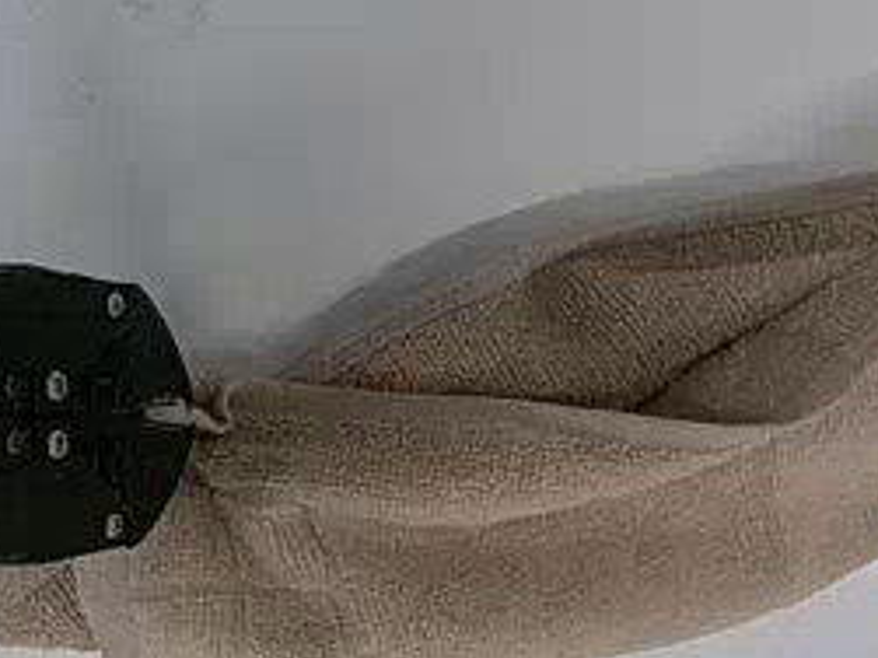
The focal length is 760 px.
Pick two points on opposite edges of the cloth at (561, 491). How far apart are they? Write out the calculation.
Real span ≈ 13.8 cm
Endpoints: (511, 247), (595, 655)
Span in the image = √((595 − 511)² + (655 − 247)²) = 417 px
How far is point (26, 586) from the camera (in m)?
0.207
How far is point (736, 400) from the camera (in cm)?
22.6
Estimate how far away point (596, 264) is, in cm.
22.1
